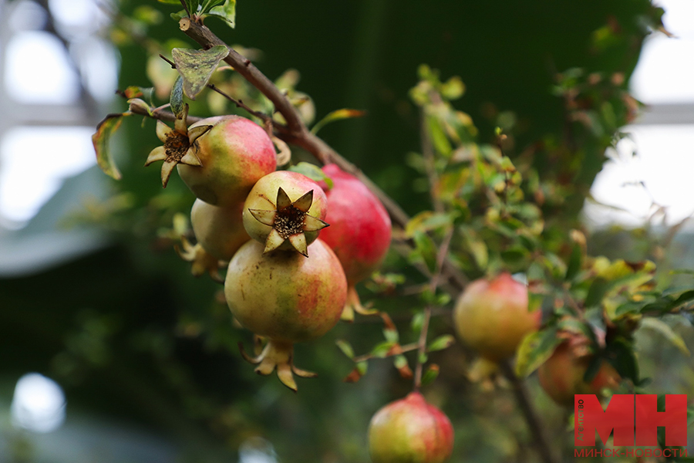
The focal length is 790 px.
**Question:** Estimate the actual length of the fruit stem near [429, 309]. Tell me briefly.
**Answer:** Probably 111 mm.

**Question:** What does the red-blushed pomegranate near [355, 231] measure lengthwise? Tell me briefly.
**Answer:** About 72 mm, I think.

**Question:** Any idea how wide the fruit stem near [429, 309] is? Answer in a sentence.
**Answer:** I'd say 4 mm.

**Question:** Can you tell me whether the fruit stem near [429, 309] or the red-blushed pomegranate near [355, 231] is closer to the camera? Tell me briefly.
**Answer:** The red-blushed pomegranate, I think.

**Question:** Can you estimate how wide the brown branch near [304, 133] actually is? Tell me briefly.
**Answer:** Something like 10 mm.

